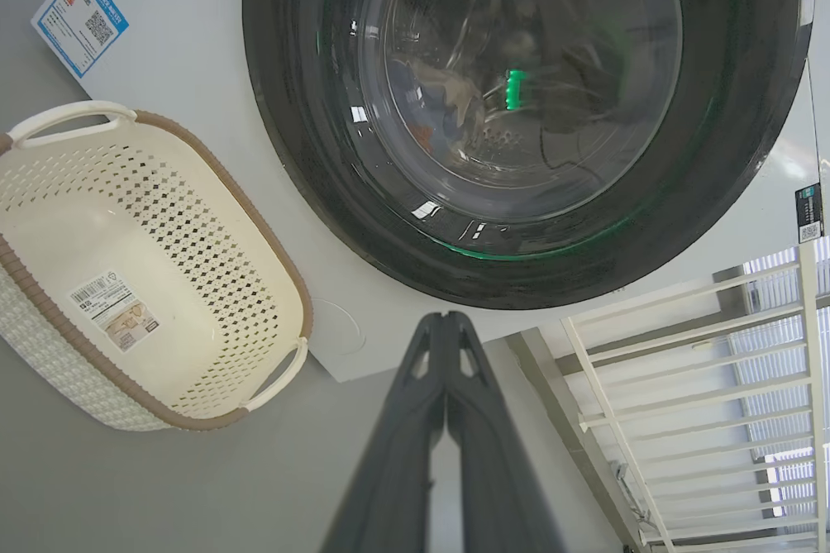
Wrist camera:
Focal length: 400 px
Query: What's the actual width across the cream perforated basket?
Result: 27.6 cm
